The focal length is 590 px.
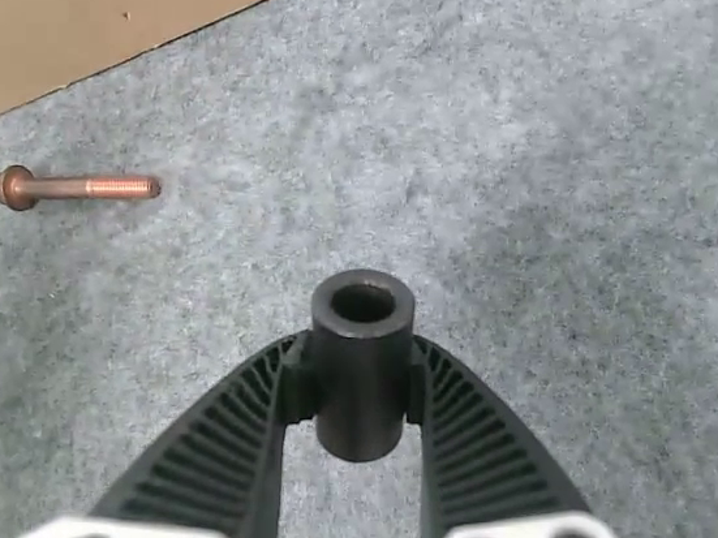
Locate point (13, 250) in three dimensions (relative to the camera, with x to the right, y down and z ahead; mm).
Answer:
(-153, -8, 268)

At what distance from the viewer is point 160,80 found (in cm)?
27.8

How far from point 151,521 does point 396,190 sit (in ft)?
0.56

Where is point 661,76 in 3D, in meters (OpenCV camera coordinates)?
(0.115, -0.073, 0.220)

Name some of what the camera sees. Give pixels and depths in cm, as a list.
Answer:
- sleeve [362,403]: 11.7 cm

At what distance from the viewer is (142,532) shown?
7.6cm

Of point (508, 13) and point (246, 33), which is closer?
point (508, 13)

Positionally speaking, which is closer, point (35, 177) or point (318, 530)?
point (318, 530)

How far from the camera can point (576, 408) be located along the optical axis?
0.641 ft

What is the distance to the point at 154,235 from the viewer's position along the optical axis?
253 mm

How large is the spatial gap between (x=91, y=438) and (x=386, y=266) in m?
0.13

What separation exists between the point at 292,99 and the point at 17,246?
0.455ft

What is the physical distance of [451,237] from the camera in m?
0.22

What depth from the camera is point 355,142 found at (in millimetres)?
243

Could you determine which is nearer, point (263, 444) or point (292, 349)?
point (263, 444)

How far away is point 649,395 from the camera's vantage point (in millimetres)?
191

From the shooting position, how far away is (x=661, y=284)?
20.0 cm

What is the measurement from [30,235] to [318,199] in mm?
133
